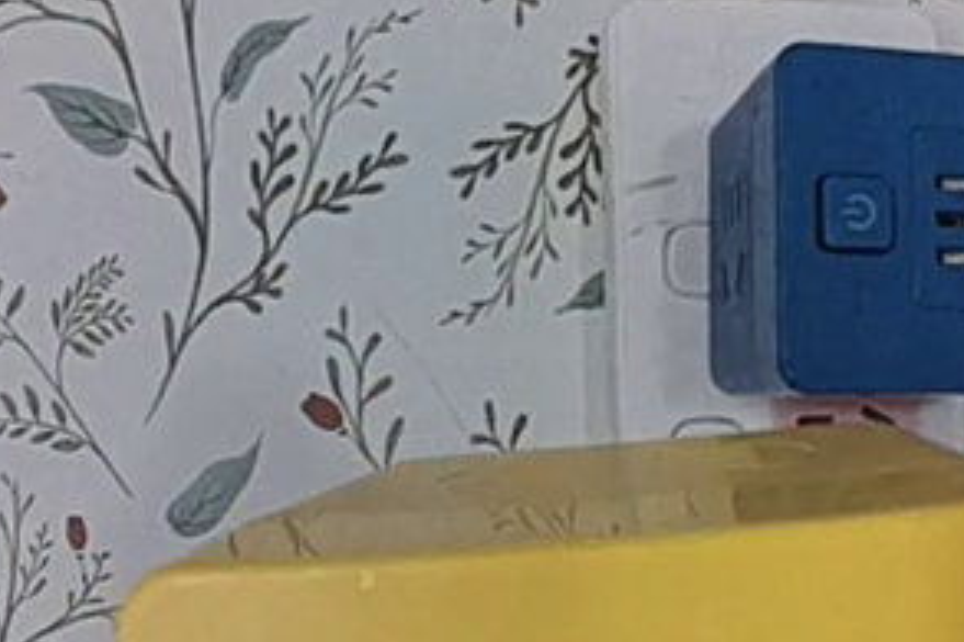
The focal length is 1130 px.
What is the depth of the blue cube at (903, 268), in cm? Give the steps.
Real span ≈ 5.8 cm
Opposite edges: (903, 51), (903, 393)
Span in the image = 393 - 51 = 342 px
Depth = focal length · real span / span in the image = 1130 · 5.8 / 342 = 19.2 cm
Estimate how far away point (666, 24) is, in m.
0.242
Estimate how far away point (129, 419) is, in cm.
25.2
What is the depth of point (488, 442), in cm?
26.1
